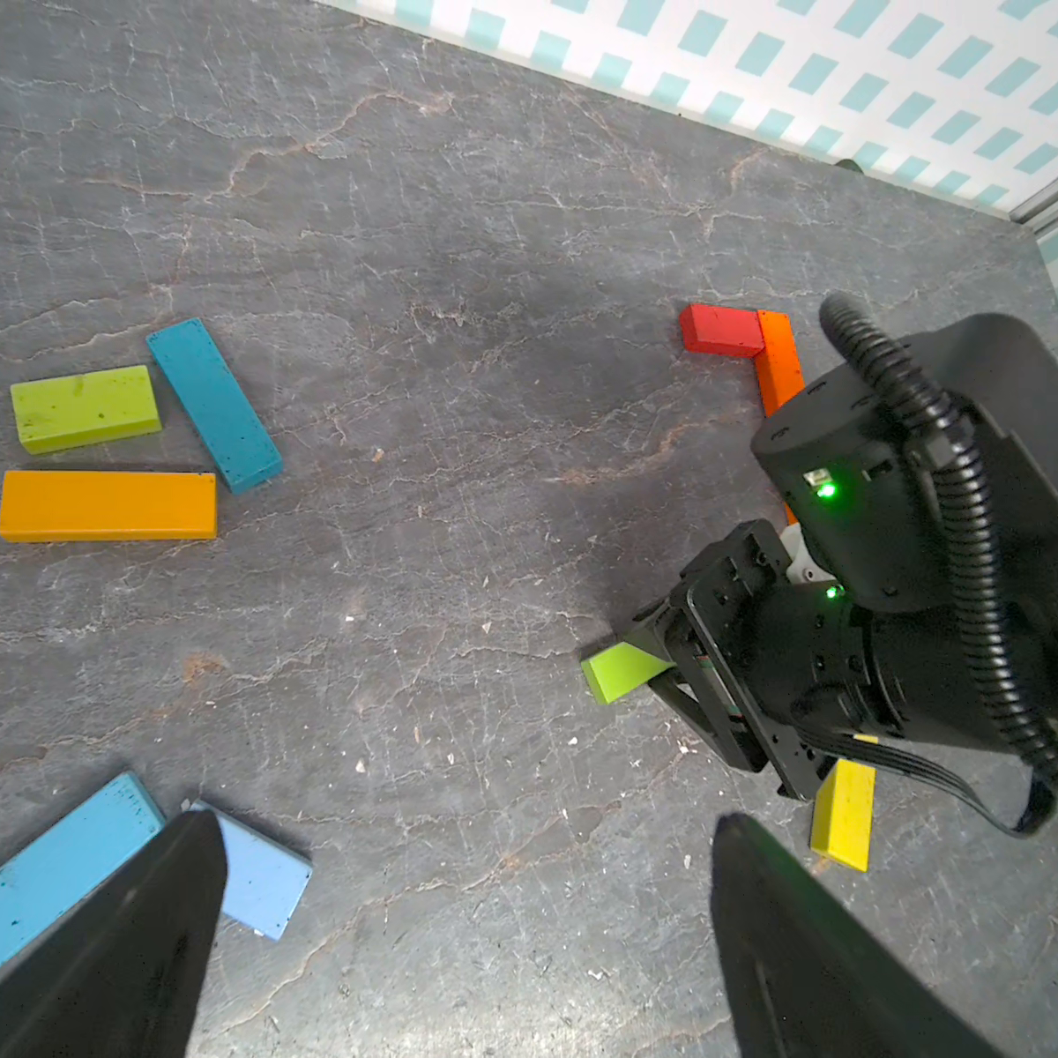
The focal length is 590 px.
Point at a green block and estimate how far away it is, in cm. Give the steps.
Pixel: (80, 409)
Edges: (80, 375), (92, 444)
Size in the image = √((92 − 80)² + (444 − 375)²) = 70 px
Actual size ≈ 3.3 cm
Distance from the camera = focal length × actual size ÷ size in the image = 590 × 3.3 ÷ 70 = 27.8 cm
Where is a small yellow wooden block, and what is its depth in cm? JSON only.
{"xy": [845, 795], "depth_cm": 35.3}
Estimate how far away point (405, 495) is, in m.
0.339
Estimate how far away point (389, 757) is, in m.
0.296
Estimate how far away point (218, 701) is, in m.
0.281
